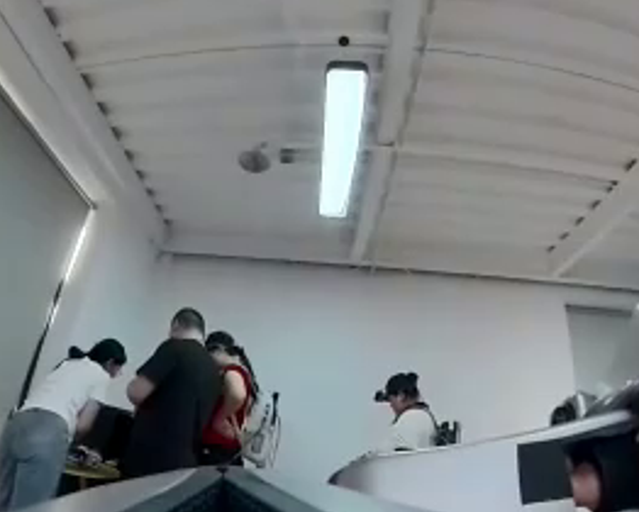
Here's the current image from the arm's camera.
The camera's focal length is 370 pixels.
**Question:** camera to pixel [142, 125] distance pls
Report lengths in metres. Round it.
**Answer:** about 2.3 m

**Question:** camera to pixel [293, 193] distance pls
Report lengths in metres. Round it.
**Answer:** about 2.9 m

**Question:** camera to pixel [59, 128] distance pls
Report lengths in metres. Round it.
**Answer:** about 1.8 m

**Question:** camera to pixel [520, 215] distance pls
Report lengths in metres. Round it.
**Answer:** about 3.0 m

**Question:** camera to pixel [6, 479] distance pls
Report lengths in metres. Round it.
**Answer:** about 0.9 m

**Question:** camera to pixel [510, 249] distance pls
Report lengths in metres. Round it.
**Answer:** about 3.4 m

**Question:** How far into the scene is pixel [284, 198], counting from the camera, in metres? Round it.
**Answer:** about 3.0 m

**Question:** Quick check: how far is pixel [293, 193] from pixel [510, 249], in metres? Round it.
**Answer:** about 2.1 m

